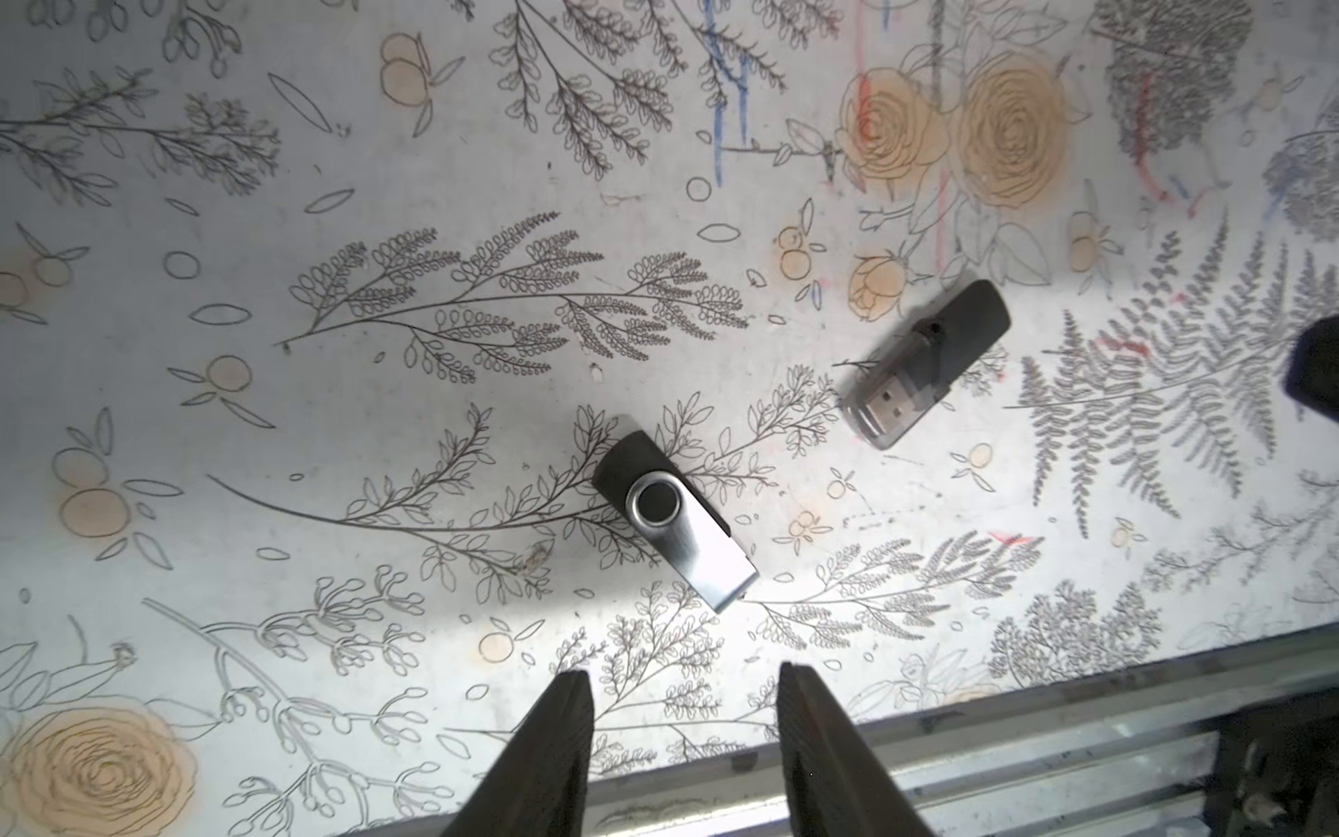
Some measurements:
The grey usb flash drive at x=927, y=363 is roughly 1.8 cm across.
The real-world length of the grey usb flash drive at x=927, y=363 comes to approximately 5.6 cm.
As the crow flies, the black usb flash drive at x=670, y=521 to the grey usb flash drive at x=927, y=363 is 8.4 cm.
